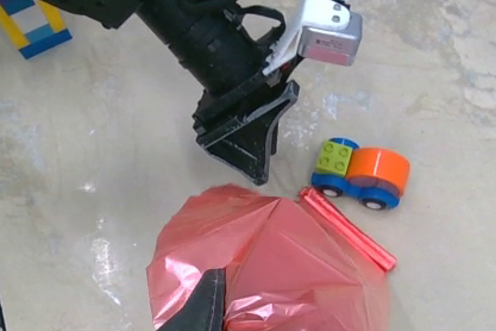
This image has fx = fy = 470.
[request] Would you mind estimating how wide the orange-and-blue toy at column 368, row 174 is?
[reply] roughly 5 cm
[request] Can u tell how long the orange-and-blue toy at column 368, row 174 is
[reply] roughly 9 cm
